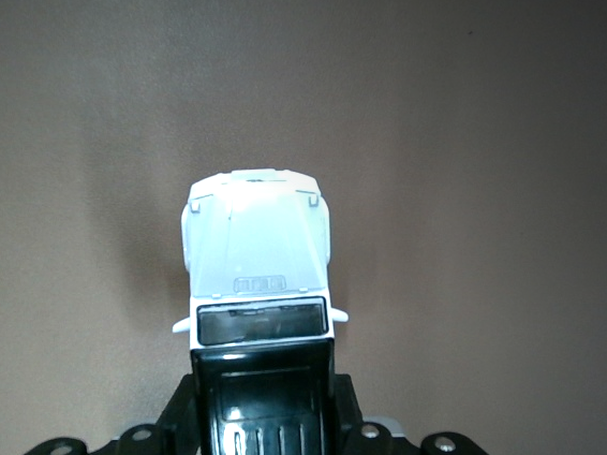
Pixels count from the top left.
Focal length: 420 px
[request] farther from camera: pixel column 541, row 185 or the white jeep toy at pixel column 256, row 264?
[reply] Pixel column 541, row 185
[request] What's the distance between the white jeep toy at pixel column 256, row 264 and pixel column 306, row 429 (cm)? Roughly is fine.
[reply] ~5 centimeters
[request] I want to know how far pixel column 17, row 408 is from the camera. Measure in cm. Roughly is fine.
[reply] ~16 centimeters
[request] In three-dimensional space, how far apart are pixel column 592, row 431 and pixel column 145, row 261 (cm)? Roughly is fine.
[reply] ~23 centimeters
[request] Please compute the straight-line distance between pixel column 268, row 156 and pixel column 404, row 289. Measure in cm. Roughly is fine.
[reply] ~8 centimeters
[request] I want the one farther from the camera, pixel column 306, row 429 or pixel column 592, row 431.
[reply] Pixel column 592, row 431
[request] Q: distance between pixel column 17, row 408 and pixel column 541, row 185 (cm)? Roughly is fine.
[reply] ~24 centimeters
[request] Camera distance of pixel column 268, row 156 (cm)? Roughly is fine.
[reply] ~17 centimeters
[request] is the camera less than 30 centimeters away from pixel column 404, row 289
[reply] Yes
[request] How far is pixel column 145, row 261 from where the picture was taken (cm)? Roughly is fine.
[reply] ~16 centimeters
